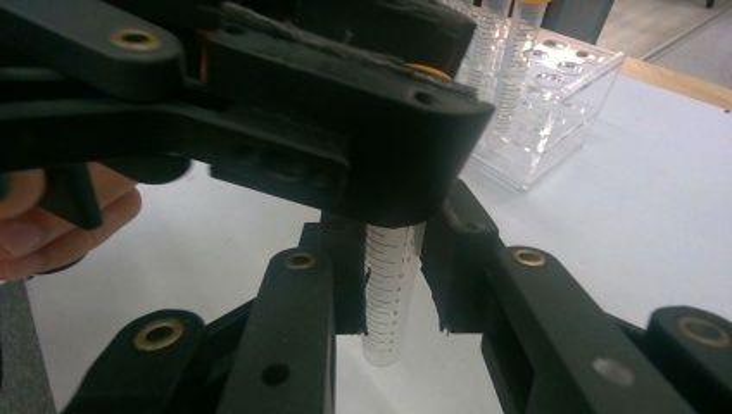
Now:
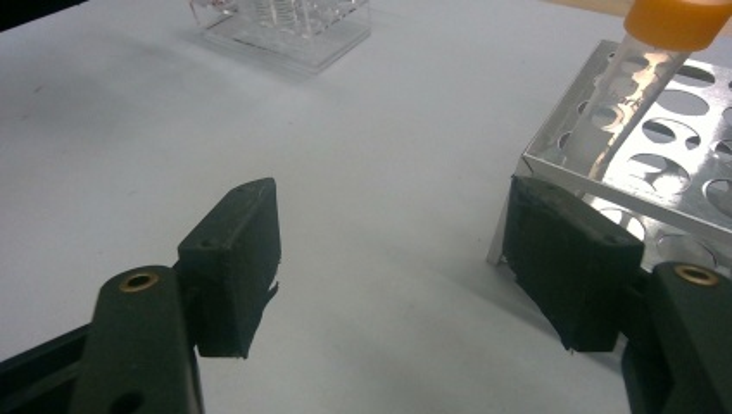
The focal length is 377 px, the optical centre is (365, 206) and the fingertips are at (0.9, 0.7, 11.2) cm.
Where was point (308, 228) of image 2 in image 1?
out of view
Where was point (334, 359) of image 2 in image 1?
out of view
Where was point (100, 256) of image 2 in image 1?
out of view
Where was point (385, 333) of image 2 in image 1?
out of view
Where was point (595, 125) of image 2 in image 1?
out of view
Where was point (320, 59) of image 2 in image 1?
[534, 176]
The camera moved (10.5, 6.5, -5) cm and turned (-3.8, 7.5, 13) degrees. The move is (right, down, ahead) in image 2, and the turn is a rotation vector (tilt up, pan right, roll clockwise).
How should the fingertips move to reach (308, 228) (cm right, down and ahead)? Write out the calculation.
Match in image 1: out of view, so can't triangulate
Depth ≈ 21.0 cm
Right of the camera = (x - centre x) · depth / focal length = (308 - 365) · 21.0 / 377 = -3.2 cm
Down from the camera = (y - centre y) · depth / focal length = (228 - 206) · 21.0 / 377 = 1.2 cm
Offset = (right, down, depth) - fingertips = (-3.2, 1.2, 21.0) - (0.9, 0.7, 11.2) = (-4.1, 0.5, 9.8) cm
Is that point where the fingertips would close? no
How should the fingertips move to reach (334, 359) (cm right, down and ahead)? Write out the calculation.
Match in image 1: out of view, so can't triangulate
Depth ≈ 16.3 cm
Right of the camera = (x - centre x) · depth / focal length = (334 - 365) · 16.3 / 377 = -1.3 cm
Down from the camera = (y - centre y) · depth / focal length = (359 - 206) · 16.3 / 377 = 6.6 cm
Offset = (right, down, depth) - fingertips = (-1.3, 6.6, 16.3) - (0.9, 0.7, 11.2) = (-2.2, 5.9, 5.1) cm
Is that point where the fingertips would close? no
